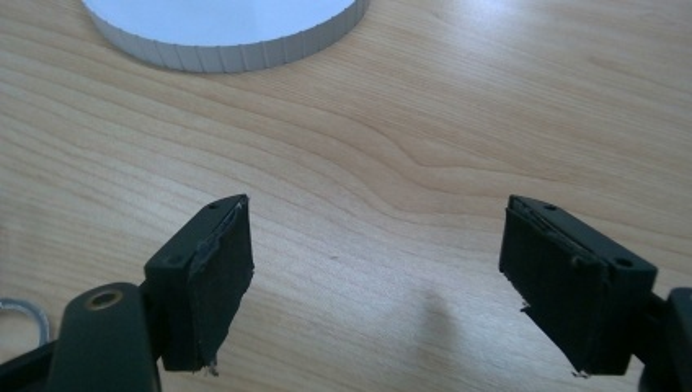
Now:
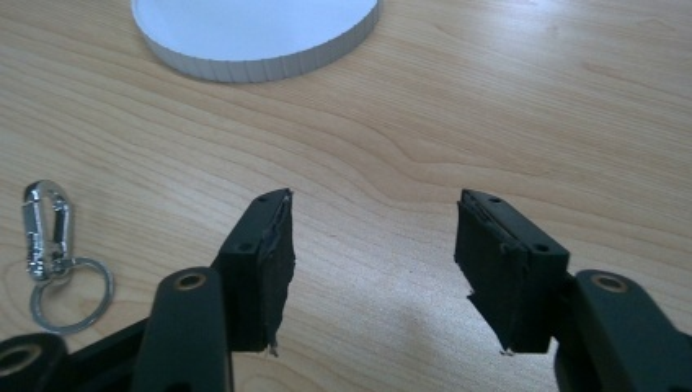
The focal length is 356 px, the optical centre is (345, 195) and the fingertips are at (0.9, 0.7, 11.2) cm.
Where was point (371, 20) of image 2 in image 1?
[361, 4]
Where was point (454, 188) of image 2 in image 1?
[469, 196]
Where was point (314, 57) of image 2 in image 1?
[300, 44]
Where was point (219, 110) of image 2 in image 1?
[187, 105]
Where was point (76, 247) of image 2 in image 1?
[2, 284]
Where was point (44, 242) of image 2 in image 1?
out of view
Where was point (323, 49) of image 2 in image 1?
[310, 35]
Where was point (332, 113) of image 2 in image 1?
[323, 109]
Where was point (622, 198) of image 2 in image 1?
[647, 205]
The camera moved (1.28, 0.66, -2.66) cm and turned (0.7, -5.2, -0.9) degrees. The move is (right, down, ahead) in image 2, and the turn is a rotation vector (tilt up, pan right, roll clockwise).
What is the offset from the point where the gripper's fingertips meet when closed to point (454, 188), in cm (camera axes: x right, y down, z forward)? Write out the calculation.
Match in image 1: (469, 196)
Lens distortion: small
With the camera's turn undone = (469, 196) rotated by (-0.7, 5.2, 0.9) degrees = (506, 203)
Shift in x = 506 - 454 = 52 px
Pixels from centre = 506 - 345 = 161 px
Depth = (focal length * move right - pixels from centre * move ahead) / shift = (356 * 1.28 - 161 * (-2.66)) / 52 = (455.68 - (-428.26)) / 52 = 883.94 / 52 = 17.0 cm
Right of the camera = (x - centre x) * depth / focal length = (454 - 345) * 17.0 / 356 = 5.2 cm
Down from the camera = (y - centre y) * depth / focal length = (188 - 195) * 17.0 / 356 = -0.3 cm
From the fingertips = (right, down, depth) - fingertips = (5.2, -0.3, 17.0) - (0.9, 0.7, 11.2) = (4.3, -1.0, 5.8) cm
Between the fingers? no
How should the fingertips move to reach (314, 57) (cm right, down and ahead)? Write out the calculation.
Match in image 1: (300, 44)
Lens distortion: small
With the camera's turn undone = (300, 44) rotated by (-0.7, 5.2, 0.9) degrees = (335, 50)
Shift in x = 335 - 314 = 21 px
Pixels from centre = 335 - 345 = -10 px
Depth = (focal length * move right - pixels from centre * move ahead) / shift = (356 * 1.28 - (-10) * (-2.66)) / 21 = (455.68 - 26.6) / 21 = 429.08 / 21 = 20.4 cm
Right of the camera = (x - centre x) * depth / focal length = (314 - 345) * 20.4 / 356 = -1.8 cm
Down from the camera = (y - centre y) * depth / focal length = (57 - 195) * 20.4 / 356 = -7.9 cm
From the fingertips = (right, down, depth) - fingertips = (-1.8, -7.9, 20.4) - (0.9, 0.7, 11.2) = (-2.7, -8.6, 9.2) cm
Between the fingers? no
